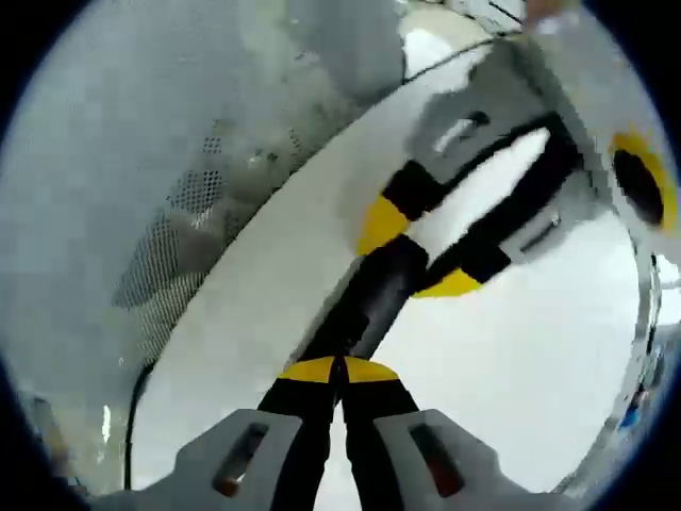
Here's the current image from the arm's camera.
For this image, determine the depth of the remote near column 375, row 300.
12.7 cm
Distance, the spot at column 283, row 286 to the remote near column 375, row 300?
5.8 cm
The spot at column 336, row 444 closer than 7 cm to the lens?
no
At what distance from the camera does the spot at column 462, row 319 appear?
14.5 cm
